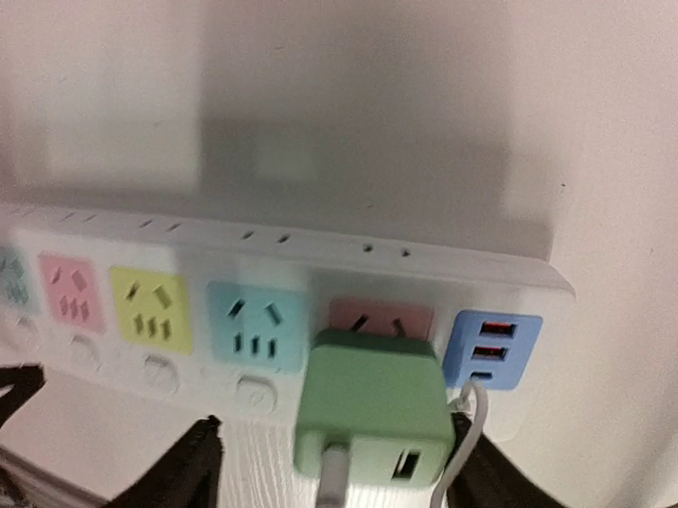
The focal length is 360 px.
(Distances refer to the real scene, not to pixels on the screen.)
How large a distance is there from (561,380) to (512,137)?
0.129 m

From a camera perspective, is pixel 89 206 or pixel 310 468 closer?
pixel 310 468

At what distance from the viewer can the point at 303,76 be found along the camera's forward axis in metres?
0.120

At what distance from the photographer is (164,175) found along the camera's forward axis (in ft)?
0.444

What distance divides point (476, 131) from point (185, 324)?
0.128 meters

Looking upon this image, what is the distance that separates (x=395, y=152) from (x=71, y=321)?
152 mm

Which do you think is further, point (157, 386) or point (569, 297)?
point (157, 386)

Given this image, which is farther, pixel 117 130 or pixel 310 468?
pixel 117 130

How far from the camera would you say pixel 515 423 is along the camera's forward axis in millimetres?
132

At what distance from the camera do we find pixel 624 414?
16.7cm

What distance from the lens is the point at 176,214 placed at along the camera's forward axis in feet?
0.464

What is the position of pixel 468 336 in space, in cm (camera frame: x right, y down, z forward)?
(4.7, 2.8, 11.8)

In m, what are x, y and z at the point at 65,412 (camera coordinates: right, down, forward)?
(-0.195, 0.115, 0.200)

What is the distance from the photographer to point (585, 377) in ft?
0.516

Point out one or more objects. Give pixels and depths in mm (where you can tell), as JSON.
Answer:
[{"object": "green plug", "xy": [371, 397], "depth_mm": 91}, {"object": "thin white cable", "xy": [466, 445]}]

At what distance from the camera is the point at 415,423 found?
0.082 meters

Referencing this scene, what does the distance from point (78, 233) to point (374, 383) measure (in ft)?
0.388

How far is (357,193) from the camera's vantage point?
133mm
